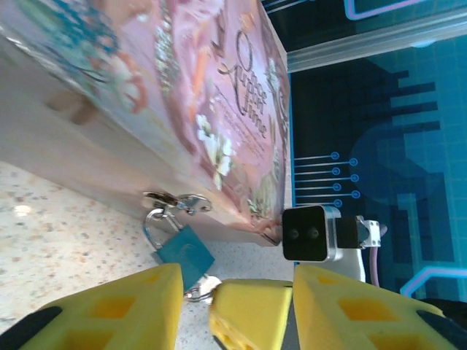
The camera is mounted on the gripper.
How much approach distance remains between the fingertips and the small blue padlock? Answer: 0.040 m more.
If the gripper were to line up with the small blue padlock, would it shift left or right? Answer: I'm going with left.
